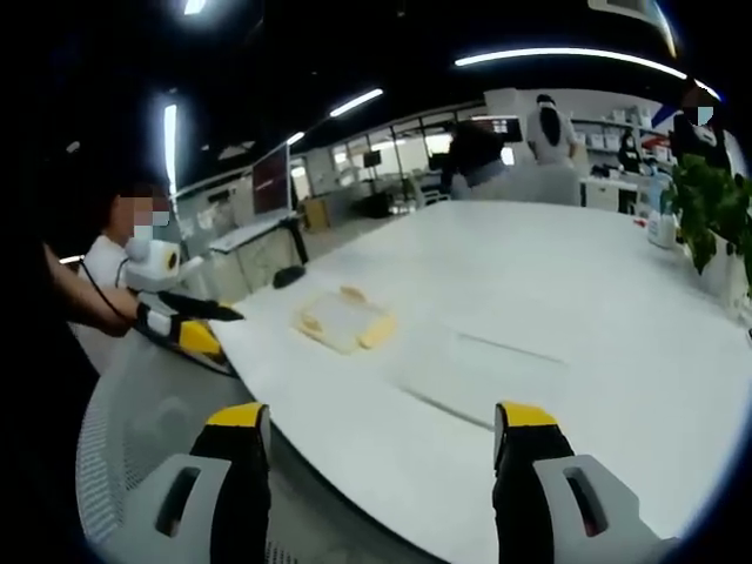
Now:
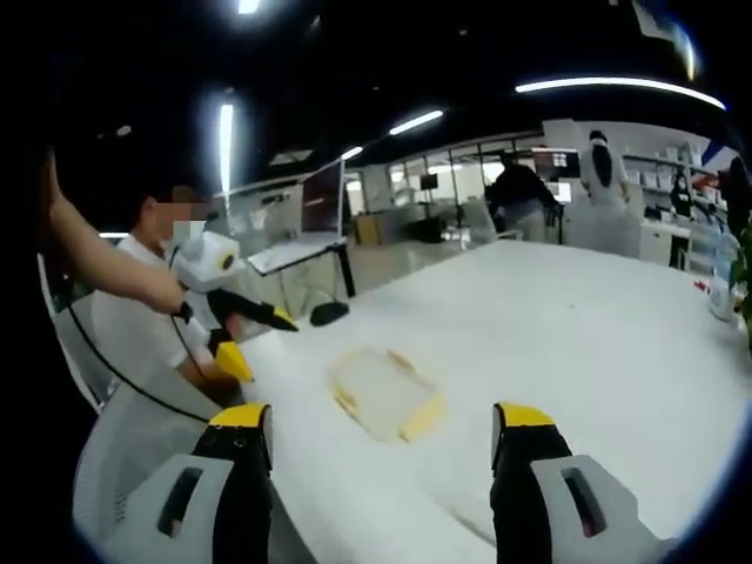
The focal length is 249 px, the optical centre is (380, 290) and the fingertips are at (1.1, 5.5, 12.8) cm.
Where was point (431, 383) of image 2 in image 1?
[386, 308]
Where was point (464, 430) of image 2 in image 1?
[415, 334]
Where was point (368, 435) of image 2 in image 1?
[333, 351]
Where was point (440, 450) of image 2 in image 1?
[396, 351]
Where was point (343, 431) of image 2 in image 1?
[310, 353]
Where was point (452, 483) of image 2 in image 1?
[411, 372]
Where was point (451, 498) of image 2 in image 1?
[413, 384]
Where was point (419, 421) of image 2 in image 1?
[376, 332]
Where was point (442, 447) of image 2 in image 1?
[397, 348]
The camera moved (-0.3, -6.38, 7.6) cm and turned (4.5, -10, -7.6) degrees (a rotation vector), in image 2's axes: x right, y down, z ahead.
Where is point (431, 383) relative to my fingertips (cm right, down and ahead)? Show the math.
In image 1: (386, 308)
Lens distortion: too large to triangulate
Depth by eye: about 32.3 cm
Right of the camera: about 7.1 cm
Down from the camera: about 13.0 cm
From the fingertips = (right, down, depth) - fingertips = (7.1, 13.0, 32.3) - (1.1, 5.5, 12.8) = (6.0, 7.5, 19.5) cm
Between the fingers? no
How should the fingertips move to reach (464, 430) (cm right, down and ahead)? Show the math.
In image 1: (415, 334)
Lens distortion: too large to triangulate
Depth by eye: about 23.6 cm
Right of the camera: about 9.5 cm
Down from the camera: about 15.8 cm
From the fingertips = (right, down, depth) - fingertips = (9.5, 15.8, 23.6) - (1.1, 5.5, 12.8) = (8.4, 10.3, 10.8) cm
Between the fingers? no
